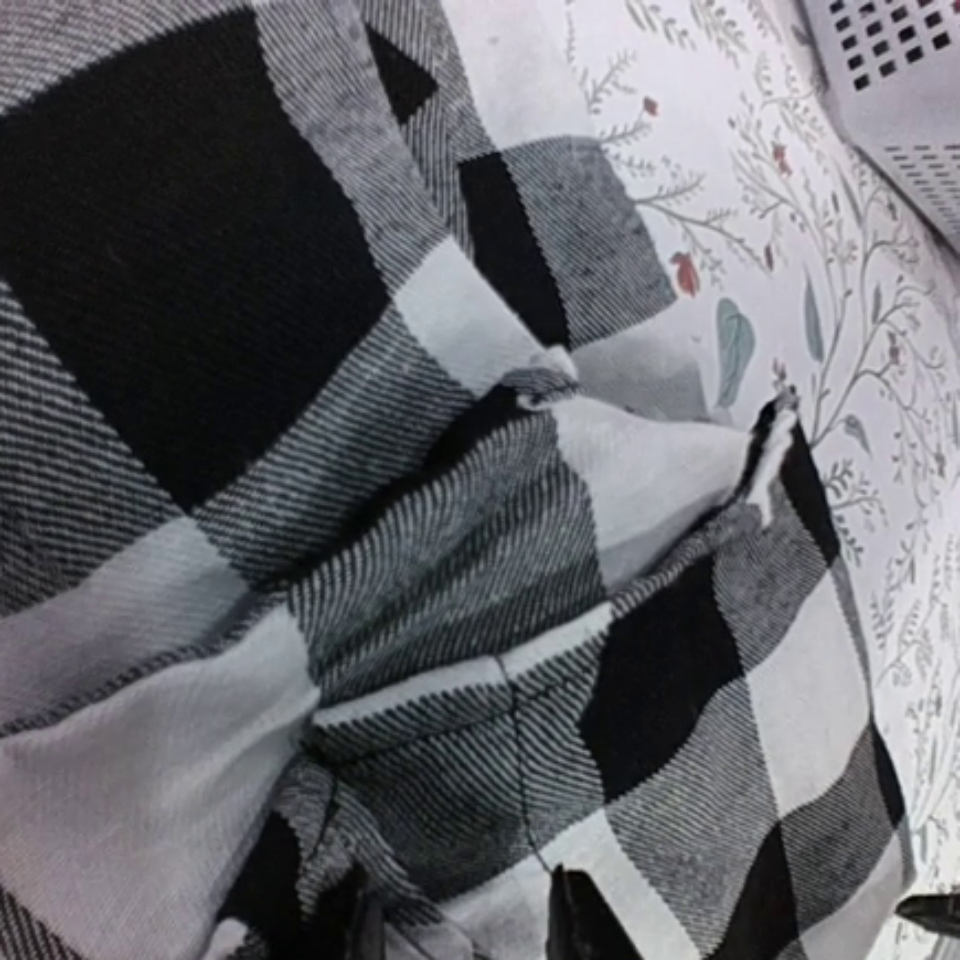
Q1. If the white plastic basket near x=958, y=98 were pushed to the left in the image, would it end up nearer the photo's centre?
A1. yes

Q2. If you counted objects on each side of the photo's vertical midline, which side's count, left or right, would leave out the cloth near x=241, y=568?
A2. right

